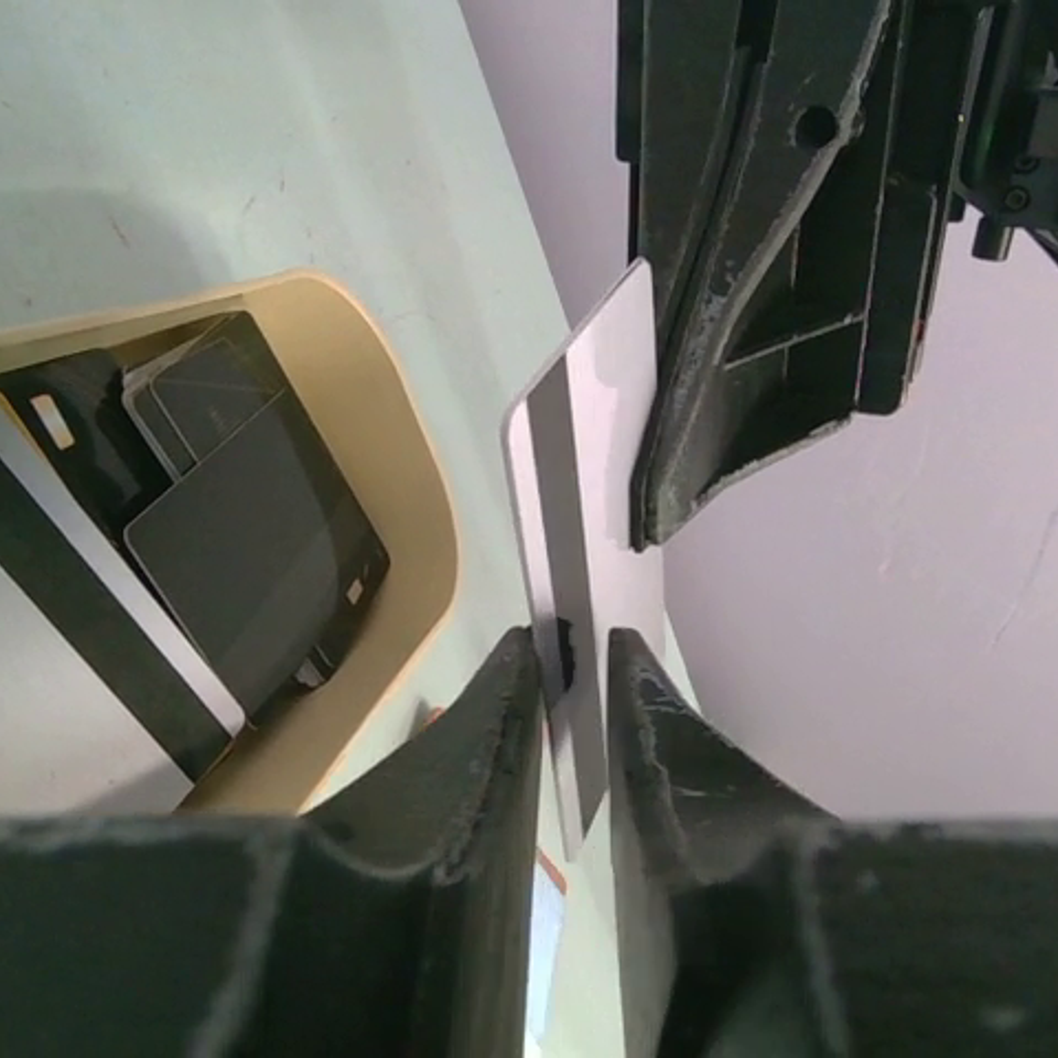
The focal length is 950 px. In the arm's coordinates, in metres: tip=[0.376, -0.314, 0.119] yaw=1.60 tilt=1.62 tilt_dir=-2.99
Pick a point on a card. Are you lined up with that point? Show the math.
Card: at (583, 430)
Where the gripper would land if lowered straight down: (118, 776)
Error right in the picture ≈ -0.028 m, ignoring height (the point only appears right of the landing spot because of the viewpoint)
Error up in the picture ≈ 0.015 m
Picture right, in the arm's axes = (cos(yaw), sin(yaw)) = (cos(1.60), sin(1.60)) = (-0.029, 1.000)
Picture up, in the arm's axes = (-sin(yaw), cos(yaw)) = (-1.000, -0.029)
Move = error right * picture right + error up * picture up = -0.028 * (-0.029, 1.000) + 0.015 * (-1.000, -0.029) = (-0.014, -0.028) m
Goal = tip + move = (0.376, -0.314) + (-0.014, -0.028) = (0.362, -0.342) m
Distance to move = sqrt((-0.014)^2 + (-0.028)^2) = 0.031 m
Lined up (within 0.02 m)? 0.031 >= 0.02, so no
